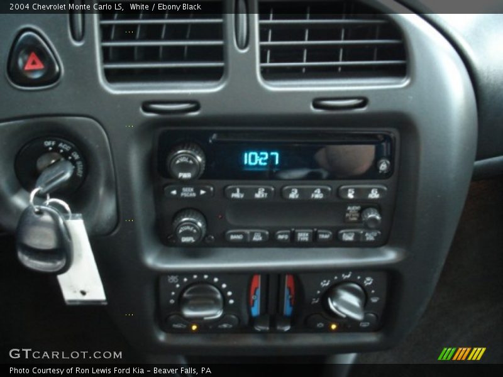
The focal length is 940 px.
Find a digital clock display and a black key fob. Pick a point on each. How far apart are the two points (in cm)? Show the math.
Digital clock display: at (283, 154), depth ≈ 74.1 cm
Black key fob: at (43, 240), depth ≈ 70.4 cm
Difference in the image plane ≈ 19.2 cm
Depth difference = 74.1 - 70.4 = 3.7 cm
Distance = sqrt(difference in the image plane^2 + depth difference^2) = sqrt(19.2^2 + 3.7^2) = 19.6 cm
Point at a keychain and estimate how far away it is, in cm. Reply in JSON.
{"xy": [58, 240], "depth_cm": 70.7}
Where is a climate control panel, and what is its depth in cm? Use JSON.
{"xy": [272, 303], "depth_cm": 82.3}
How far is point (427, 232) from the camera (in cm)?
76.6
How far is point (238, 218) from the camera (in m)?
0.77
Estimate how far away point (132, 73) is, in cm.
72.2
